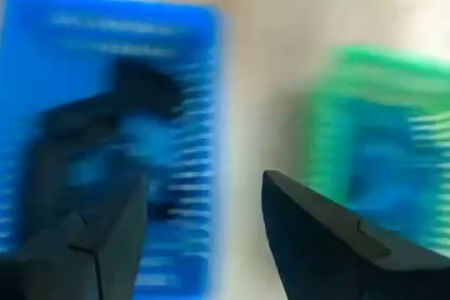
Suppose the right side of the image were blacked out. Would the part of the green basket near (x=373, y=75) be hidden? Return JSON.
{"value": "yes"}
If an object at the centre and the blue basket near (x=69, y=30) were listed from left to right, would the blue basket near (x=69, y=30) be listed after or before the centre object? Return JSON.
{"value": "before"}
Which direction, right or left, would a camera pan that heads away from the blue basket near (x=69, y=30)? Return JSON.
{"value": "right"}
